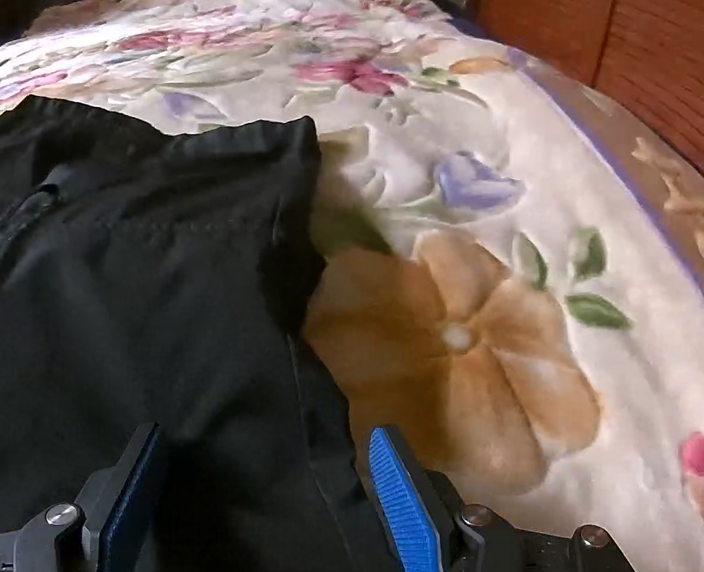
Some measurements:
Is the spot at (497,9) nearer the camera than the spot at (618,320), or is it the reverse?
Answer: The spot at (618,320).
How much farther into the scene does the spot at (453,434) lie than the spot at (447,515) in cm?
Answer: About 16.5cm.
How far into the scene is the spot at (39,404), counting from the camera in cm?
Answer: About 14.1cm.
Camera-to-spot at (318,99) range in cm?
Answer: About 46.2cm.
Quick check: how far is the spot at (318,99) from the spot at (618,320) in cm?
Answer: About 38.6cm.
